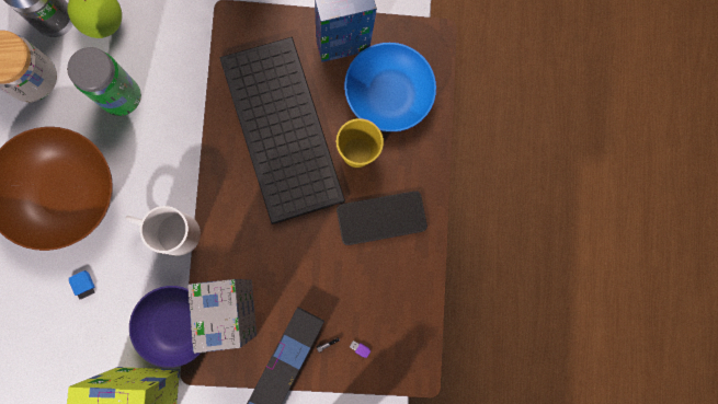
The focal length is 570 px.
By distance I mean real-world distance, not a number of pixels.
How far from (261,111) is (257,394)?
466 millimetres

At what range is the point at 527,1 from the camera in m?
1.809

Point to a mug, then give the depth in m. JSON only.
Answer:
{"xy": [168, 230], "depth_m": 0.942}

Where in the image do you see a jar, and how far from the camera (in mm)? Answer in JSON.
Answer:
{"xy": [103, 81], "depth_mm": 842}

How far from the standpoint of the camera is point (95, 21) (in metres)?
0.924

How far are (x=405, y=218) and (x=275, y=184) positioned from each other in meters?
0.226

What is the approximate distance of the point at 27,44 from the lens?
2.938ft

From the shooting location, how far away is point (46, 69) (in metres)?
0.931

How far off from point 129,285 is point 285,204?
0.289m

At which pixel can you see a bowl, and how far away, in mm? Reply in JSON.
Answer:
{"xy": [47, 188], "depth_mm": 941}

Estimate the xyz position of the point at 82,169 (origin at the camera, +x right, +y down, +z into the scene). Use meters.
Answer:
(-0.460, -0.054, 0.947)

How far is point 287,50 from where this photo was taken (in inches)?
38.71

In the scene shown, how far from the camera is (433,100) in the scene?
96.5cm

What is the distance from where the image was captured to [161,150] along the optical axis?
0.965 m

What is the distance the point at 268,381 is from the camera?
2.905ft

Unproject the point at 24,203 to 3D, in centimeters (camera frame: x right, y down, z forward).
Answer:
(-54.8, 0.2, 92.9)
